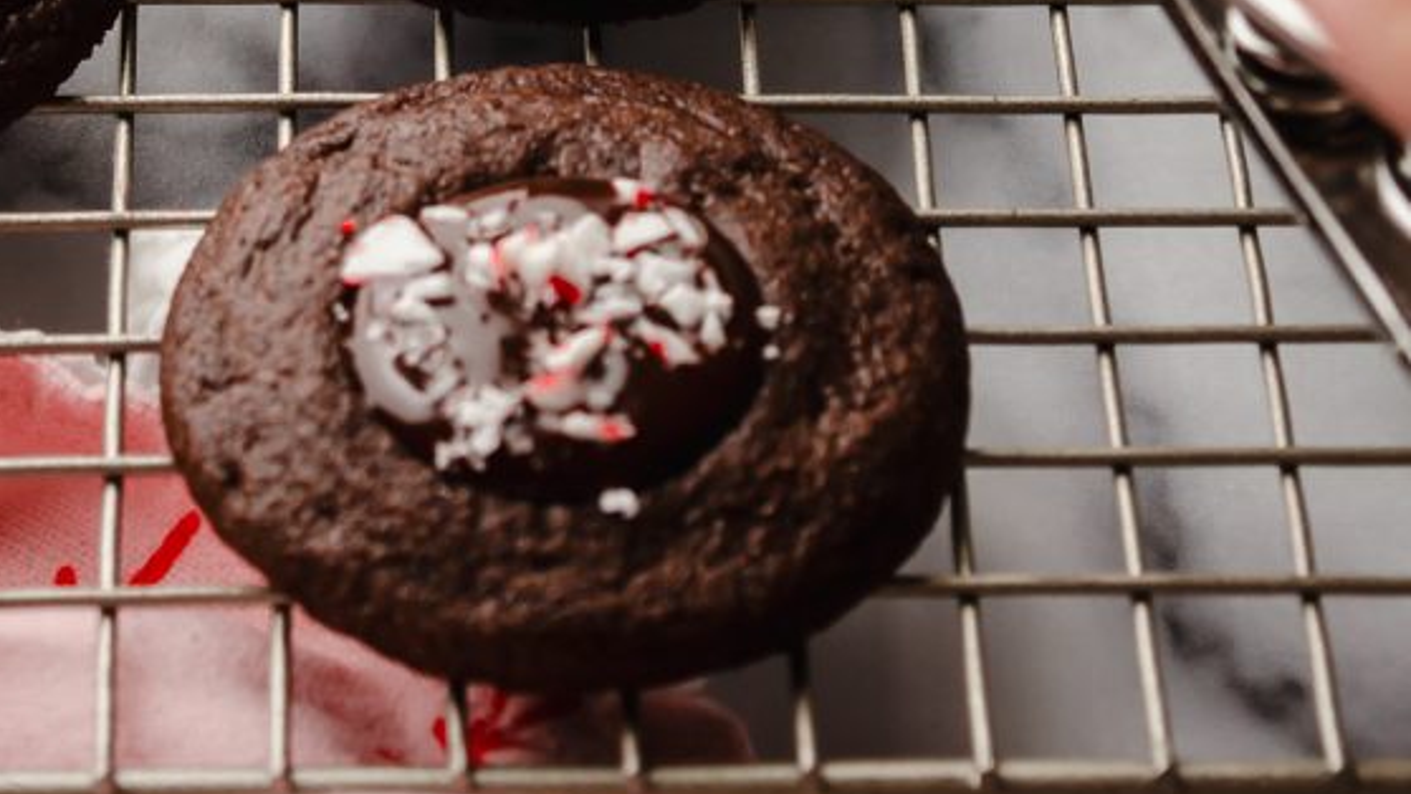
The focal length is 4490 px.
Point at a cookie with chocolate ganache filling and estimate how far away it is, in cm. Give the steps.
Location: (565, 378)
Opposite edges: (160, 367), (962, 393)
Apparent span = sqrt((962 - 160)**2 + (393 - 367)**2) = 802 px
Real span ~ 6.8 cm
Depth = focal length * real span / apparent span = 4490 * 6.8 / 802 = 38.1 cm
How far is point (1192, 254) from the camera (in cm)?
43.4
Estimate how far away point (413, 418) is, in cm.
37.5
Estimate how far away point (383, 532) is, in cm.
37.3
